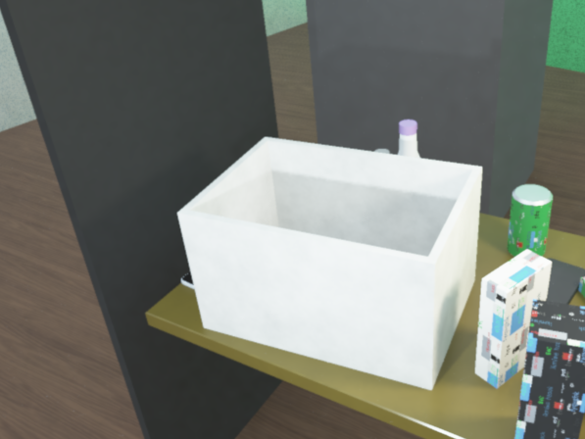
Estimate how far from the lens the can near (x=529, y=219) is.
1. 48 centimeters
2. 22 centimeters
3. 105 centimeters
4. 10 centimeters
Answer: 3
Tell me if the box near (x=509, y=315) is farther away than the spot at pixel (x=213, y=312).
1. Yes
2. No
Answer: 2
From this vantage point, how far off is the spot at pixel (x=359, y=237)?
1. 61 centimeters
2. 112 centimeters
Answer: 2
does the spot at pixel (x=337, y=156) sit closer to the lens than the spot at pixel (x=34, y=23) does
1. Yes
2. No
Answer: 2
Depth reading at the spot at pixel (x=517, y=327)?
1. 157 centimeters
2. 84 centimeters
Answer: 2
